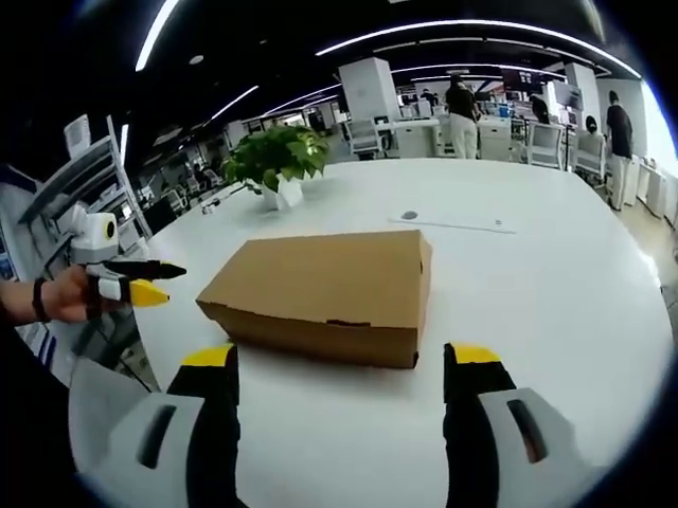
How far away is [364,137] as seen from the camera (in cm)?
300.1

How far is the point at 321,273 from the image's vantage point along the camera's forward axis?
0.837 ft

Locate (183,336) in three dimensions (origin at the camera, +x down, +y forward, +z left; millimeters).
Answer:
(171, 341, 311)

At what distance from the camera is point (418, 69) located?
4.332 meters

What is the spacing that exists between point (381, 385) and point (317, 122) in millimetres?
6541

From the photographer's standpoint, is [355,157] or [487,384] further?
[355,157]

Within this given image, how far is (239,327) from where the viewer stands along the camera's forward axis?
270 mm

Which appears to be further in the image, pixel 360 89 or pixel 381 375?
pixel 360 89

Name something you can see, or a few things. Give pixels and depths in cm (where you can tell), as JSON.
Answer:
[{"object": "closed brown cardboard shoe box", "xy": [327, 292], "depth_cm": 22.6}, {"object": "potted green plant", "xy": [278, 161], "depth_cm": 63.2}, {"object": "white table", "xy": [551, 286]}]

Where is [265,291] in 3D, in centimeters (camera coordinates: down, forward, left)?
(4.9, 25.2, 8.8)

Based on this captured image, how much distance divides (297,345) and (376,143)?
327.7cm

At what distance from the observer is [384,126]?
2.964m

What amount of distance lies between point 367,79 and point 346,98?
2.480ft

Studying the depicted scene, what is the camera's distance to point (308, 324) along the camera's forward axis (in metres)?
0.203

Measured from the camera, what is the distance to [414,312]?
17.7 centimetres

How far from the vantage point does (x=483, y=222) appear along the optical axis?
1.342 feet

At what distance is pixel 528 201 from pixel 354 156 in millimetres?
3446

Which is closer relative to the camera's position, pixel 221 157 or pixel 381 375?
pixel 381 375
